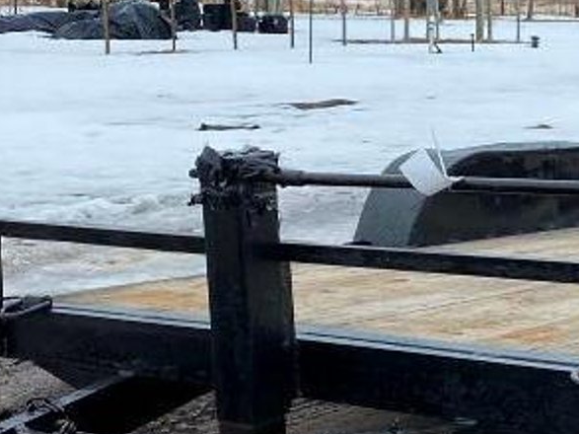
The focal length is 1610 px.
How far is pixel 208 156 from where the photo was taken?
338cm

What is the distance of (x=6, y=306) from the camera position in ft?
13.8

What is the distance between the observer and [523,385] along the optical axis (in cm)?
328

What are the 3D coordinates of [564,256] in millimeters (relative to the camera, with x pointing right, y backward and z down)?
(878, -5088, 126)

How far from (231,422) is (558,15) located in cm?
5084

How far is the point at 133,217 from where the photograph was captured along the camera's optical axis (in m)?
10.0

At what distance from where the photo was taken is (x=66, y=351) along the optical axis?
13.5 feet

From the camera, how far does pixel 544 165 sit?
19.0 feet

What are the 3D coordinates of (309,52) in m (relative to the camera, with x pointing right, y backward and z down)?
(0.35, -27.41, -2.77)

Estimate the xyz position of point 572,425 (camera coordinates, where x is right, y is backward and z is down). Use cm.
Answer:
(57, -320, 42)

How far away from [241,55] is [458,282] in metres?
22.8

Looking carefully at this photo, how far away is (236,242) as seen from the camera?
3393 millimetres

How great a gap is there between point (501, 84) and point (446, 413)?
18646 mm

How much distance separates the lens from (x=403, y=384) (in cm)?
350

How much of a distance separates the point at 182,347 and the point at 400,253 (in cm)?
81

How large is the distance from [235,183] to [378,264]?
1.20 feet

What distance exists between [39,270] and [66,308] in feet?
13.6

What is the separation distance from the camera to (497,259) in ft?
10.2
